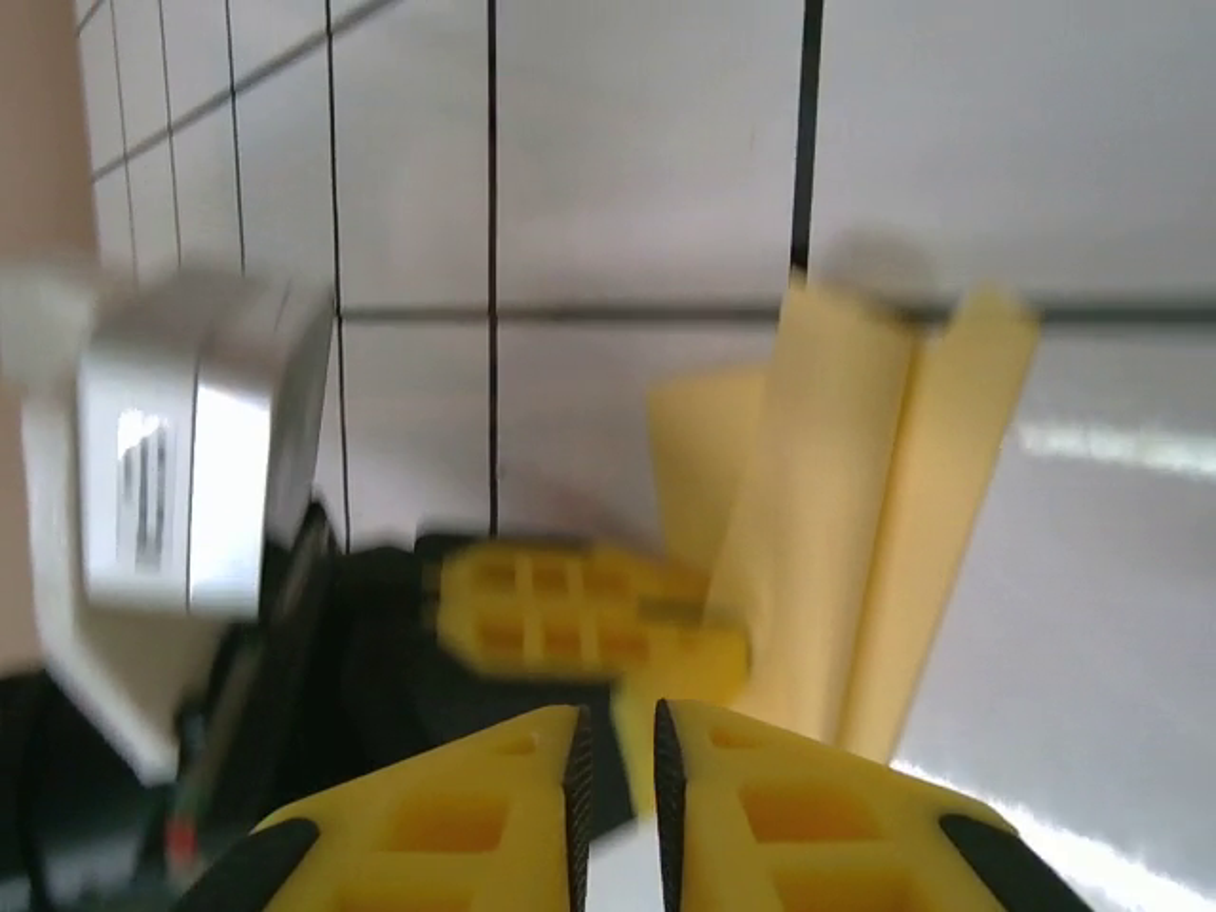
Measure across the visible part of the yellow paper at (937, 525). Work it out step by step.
True size ≈ 1.5 cm
Edges: (883, 507), (967, 536)
Size in the image = √((967 − 883)² + (536 − 507)²) = 89 px
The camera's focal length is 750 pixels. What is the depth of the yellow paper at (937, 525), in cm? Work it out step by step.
Depth = focal length × true size / size in the image = 750 × 1.5 / 89 = 12.6 cm
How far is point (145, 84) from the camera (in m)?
0.431
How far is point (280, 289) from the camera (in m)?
0.119
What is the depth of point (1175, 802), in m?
0.109
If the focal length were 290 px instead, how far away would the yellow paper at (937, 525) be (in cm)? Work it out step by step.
Depth = focal length × true size / size in the image = 290 × 1.5 / 89 = 4.9 cm
